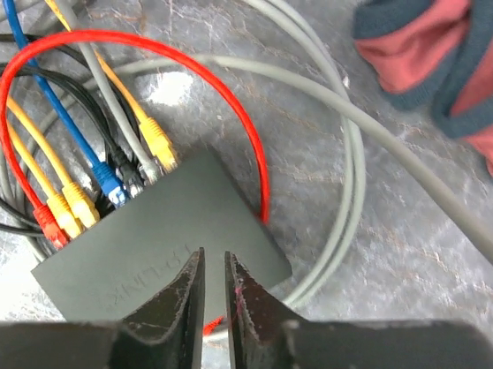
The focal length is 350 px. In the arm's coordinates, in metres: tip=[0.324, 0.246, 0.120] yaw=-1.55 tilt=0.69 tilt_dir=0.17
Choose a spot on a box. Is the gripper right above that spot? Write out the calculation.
Box: at (159, 252)
Spot straight below the gripper: (230, 223)
Error right in the image ~ -0.048 m
Error up in the image ~ -0.021 m
Image right, in the arm's axes = (cos(yaw), sin(yaw)) = (cos(-1.55), sin(-1.55)) = (0.021, -1.000)
Image up, in the arm's axes = (-sin(yaw), cos(yaw)) = (1.000, 0.021)
Move = error right * image right + error up * image up = -0.048 * (0.021, -1.000) + (-0.021) * (1.000, 0.021) = (-0.022, 0.048) m
New position = tip + move = (0.324, 0.246) + (-0.022, 0.048) = (0.302, 0.294) m
Length of the move = sqrt((-0.022)**2 + 0.048**2) = 0.053 m
Lined up (within 0.02 m)? 0.053 >= 0.02, so no
